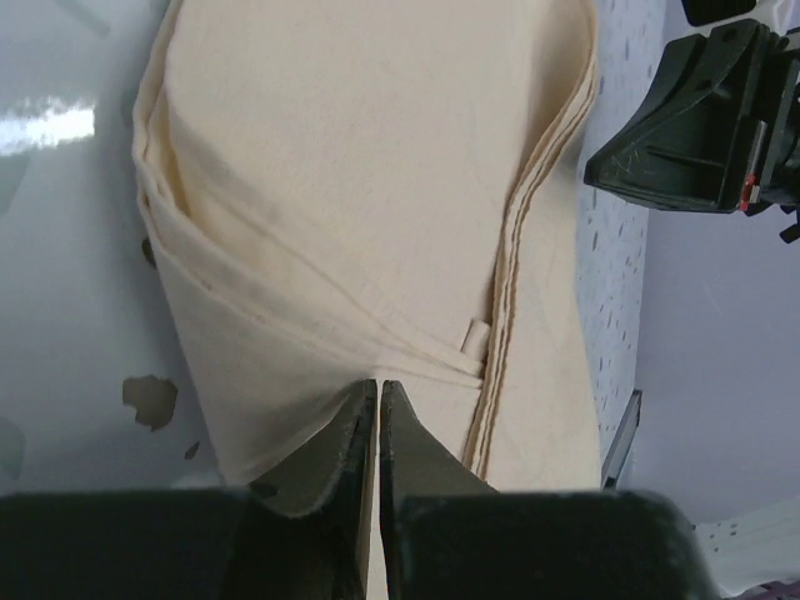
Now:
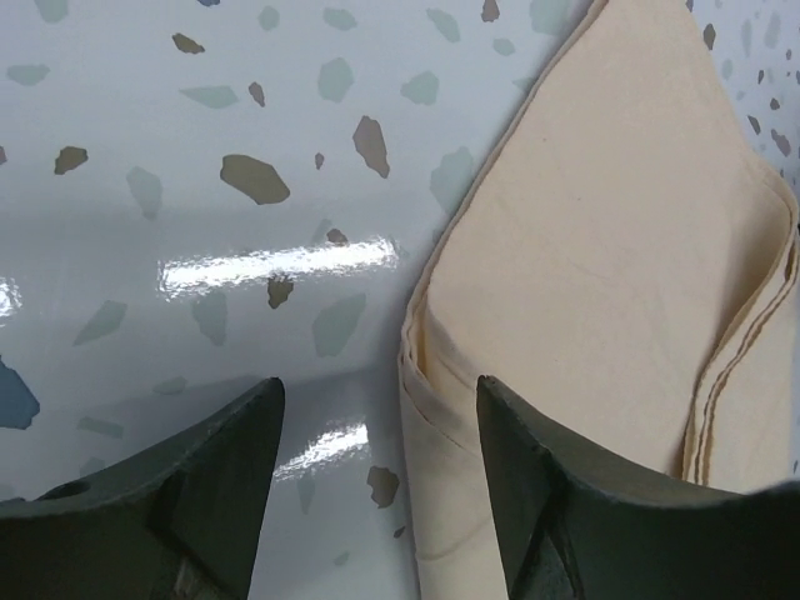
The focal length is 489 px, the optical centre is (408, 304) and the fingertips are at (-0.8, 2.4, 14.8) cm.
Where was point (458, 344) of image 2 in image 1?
[235, 167]
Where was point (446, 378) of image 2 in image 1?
[226, 219]
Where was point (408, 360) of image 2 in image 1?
[157, 200]
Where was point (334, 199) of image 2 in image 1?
out of view
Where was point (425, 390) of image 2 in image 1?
[196, 243]
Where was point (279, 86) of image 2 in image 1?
out of view
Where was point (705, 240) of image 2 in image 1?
[514, 45]
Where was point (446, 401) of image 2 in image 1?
[233, 256]
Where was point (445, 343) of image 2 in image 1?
[214, 165]
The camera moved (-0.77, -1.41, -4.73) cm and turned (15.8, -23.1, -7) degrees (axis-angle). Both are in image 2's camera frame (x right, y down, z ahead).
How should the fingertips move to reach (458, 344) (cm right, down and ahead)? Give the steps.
Match in image 1: (235, 167)
Lens distortion: small
With the camera's turn undone = (235, 167) rotated by (-15.8, 23.1, 7) degrees = (450, 303)
Shift in y = 303 - 344 = -41 px
Pixels from centre = 303 - 304 = -1 px
Depth = (focal length · move down - pixels from centre · move ahead) / shift = (489 · (-1.41) - (-1) · (-4.73)) / (-41) = (-689.49 - 4.73) / (-41) = -694.22 / (-41) = 16.9 cm
Right of the camera = (x - centre x) · depth / focal length = (458 - 408) · 16.9 / 489 = 1.7 cm
Down from the camera = (y - centre y) · depth / focal length = (344 - 304) · 16.9 / 489 = 1.4 cm
From the fingertips = (right, down, depth) - fingertips = (1.7, 1.4, 16.9) - (-0.8, 2.4, 14.8) = (2.5, -1.0, 2.1) cm
Would the fingertips close on that exact spot? no
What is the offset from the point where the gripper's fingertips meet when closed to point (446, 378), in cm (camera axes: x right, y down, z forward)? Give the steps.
Match in image 1: (226, 219)
Lens distortion: small
With the camera's turn undone = (226, 219) rotated by (-15.8, 23.1, 7) degrees = (435, 349)
Shift in y = 349 - 378 = -29 px
Pixels from centre = 349 - 304 = 45 px
Depth = (focal length · move down - pixels from centre · move ahead) / shift = (489 · (-1.41) - 45 · (-4.73)) / (-29) = (-689.49 - (-212.85)) / (-29) = -476.64 / (-29) = 16.4 cm
Right of the camera = (x - centre x) · depth / focal length = (446 - 408) · 16.4 / 489 = 1.3 cm
Down from the camera = (y - centre y) · depth / focal length = (378 - 304) · 16.4 / 489 = 2.5 cm
From the fingertips = (right, down, depth) - fingertips = (1.3, 2.5, 16.4) - (-0.8, 2.4, 14.8) = (2.1, 0.1, 1.6) cm
Would the fingertips close on that exact spot? maybe
